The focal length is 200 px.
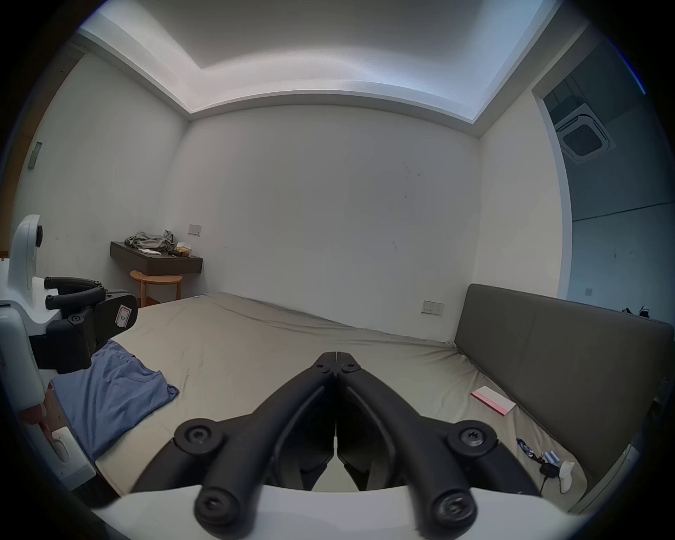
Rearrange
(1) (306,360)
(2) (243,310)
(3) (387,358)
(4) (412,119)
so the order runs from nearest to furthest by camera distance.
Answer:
(1) (306,360)
(3) (387,358)
(2) (243,310)
(4) (412,119)

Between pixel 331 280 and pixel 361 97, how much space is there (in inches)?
62.06

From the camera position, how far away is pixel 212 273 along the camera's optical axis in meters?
1.57

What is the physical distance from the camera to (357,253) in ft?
4.74

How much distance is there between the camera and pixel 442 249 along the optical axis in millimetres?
1378

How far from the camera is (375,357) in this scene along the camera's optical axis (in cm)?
99.0

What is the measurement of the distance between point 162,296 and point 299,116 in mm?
2054

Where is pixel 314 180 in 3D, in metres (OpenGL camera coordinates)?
(-0.182, 0.703, -1.460)

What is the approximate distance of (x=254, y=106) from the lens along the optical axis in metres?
1.47

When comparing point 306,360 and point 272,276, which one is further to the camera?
point 272,276

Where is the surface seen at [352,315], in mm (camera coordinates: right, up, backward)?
(108, -340, -1460)

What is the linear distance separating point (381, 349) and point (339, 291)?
53.8cm

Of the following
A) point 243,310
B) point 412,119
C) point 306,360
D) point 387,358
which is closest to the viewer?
point 306,360

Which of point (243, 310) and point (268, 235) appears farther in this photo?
point (268, 235)

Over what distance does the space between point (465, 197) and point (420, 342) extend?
3.946 ft

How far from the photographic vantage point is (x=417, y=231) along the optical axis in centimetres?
139.6

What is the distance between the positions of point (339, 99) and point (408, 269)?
1.58m

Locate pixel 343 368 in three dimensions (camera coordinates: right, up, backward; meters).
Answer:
(0.003, -0.048, -0.091)

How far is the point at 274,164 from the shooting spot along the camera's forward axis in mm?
1488

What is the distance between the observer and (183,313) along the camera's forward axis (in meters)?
0.92

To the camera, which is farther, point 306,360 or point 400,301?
point 400,301

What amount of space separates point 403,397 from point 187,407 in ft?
2.45

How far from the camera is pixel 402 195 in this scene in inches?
55.05
